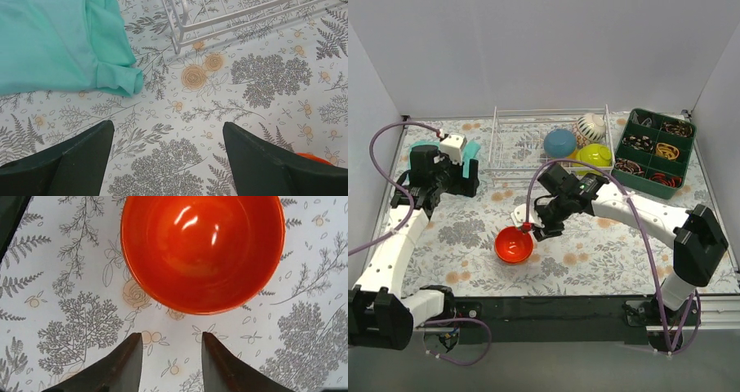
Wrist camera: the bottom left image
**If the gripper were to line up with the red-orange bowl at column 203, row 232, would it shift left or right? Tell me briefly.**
Easy: right.

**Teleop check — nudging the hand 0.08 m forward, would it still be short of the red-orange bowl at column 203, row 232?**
yes

